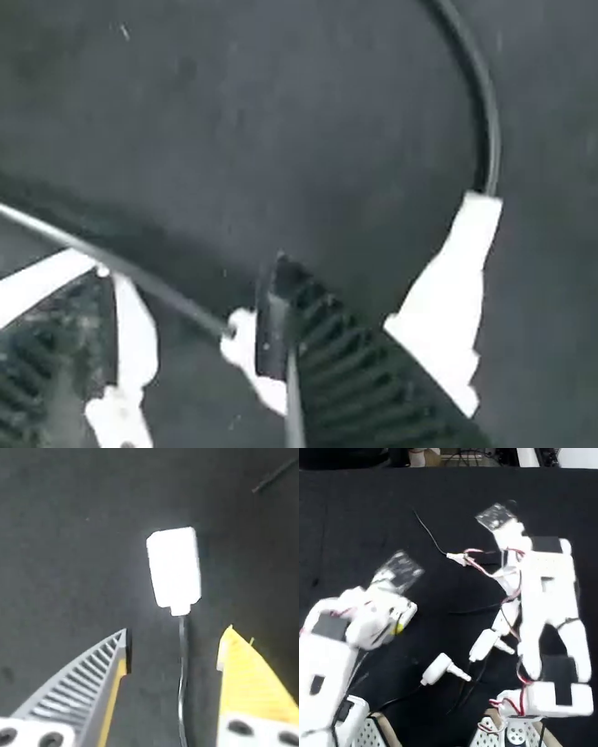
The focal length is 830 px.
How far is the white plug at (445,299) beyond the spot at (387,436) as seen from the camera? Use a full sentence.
The white plug at (445,299) sits deeper in the scene than the spot at (387,436), by 9.8 cm.
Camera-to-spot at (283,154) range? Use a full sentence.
Relative to the camera, the spot at (283,154) sits at a depth of 18.8 cm.
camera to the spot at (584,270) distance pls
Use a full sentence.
Looking through the camera, the spot at (584,270) is about 21.7 cm away.
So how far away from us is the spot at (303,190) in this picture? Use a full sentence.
The spot at (303,190) sits 19.2 cm from the camera.
